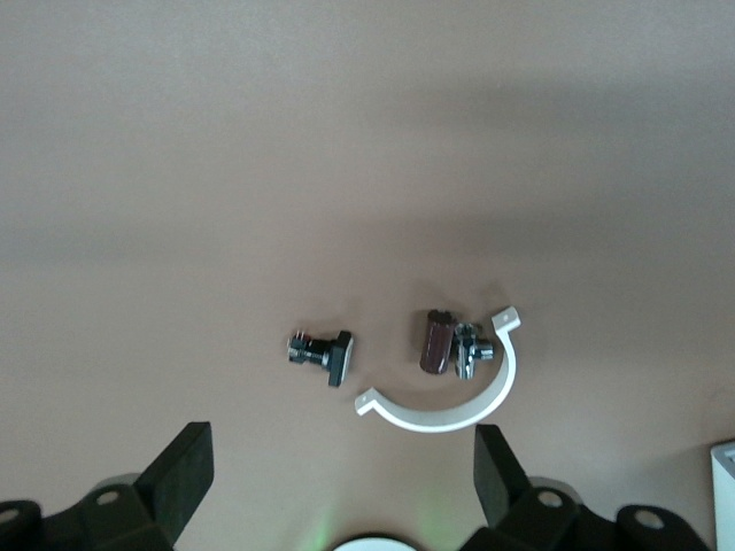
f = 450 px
Roughly how much farther back than the spot at pixel x=679, y=532 is the spot at pixel x=6, y=292?
Answer:
Around 35.0 centimeters deeper.
Give me the depth of the spot at pixel x=665, y=72.
Answer:
Approximately 35.4 centimeters.
Can you measure the spot at pixel x=125, y=134 to the spot at pixel x=12, y=152?
Answer:
10.3 centimeters
Depth reading at the spot at pixel x=12, y=152?
Answer:
The spot at pixel x=12, y=152 sits about 38.2 centimeters away.
Report the depth value at the spot at pixel x=644, y=18.
Answer:
About 33.8 centimeters.
How far into the scene is the spot at pixel x=125, y=134, counting from the camera?
Answer:
The camera is 37.6 centimeters from the spot at pixel x=125, y=134.
